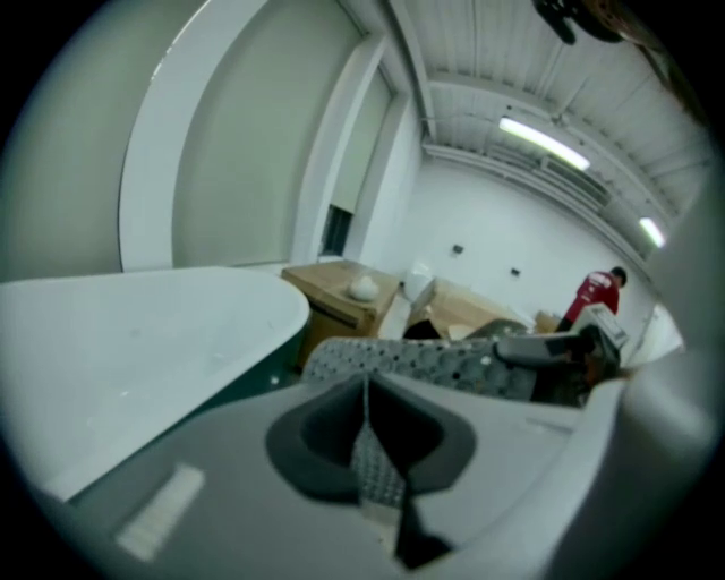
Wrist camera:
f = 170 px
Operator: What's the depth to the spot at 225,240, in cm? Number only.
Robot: 75.3
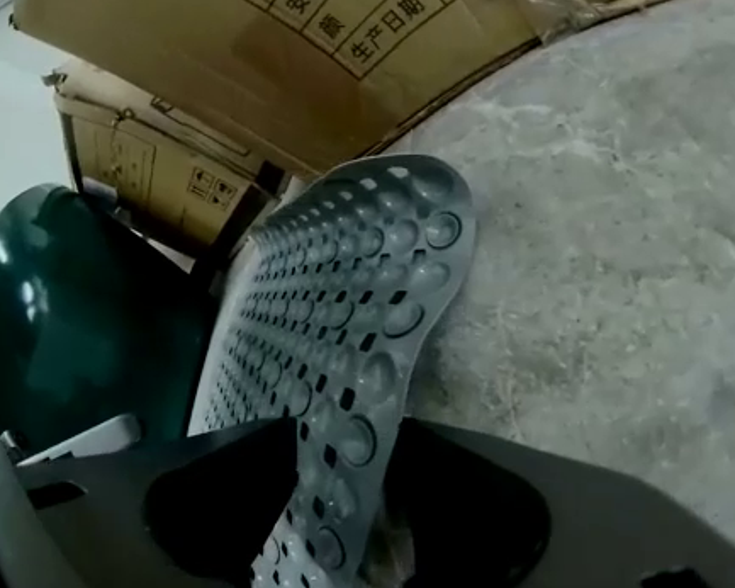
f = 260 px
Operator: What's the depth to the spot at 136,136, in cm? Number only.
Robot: 32.2
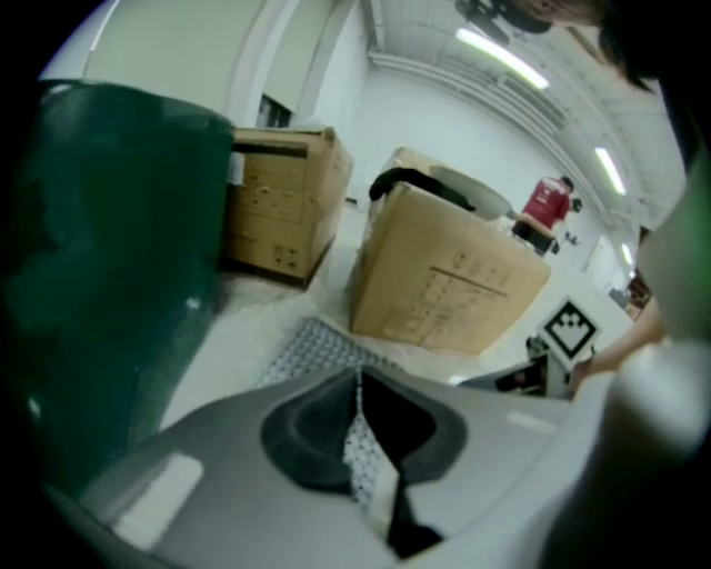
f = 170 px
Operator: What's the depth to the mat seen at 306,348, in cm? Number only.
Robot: 44.2
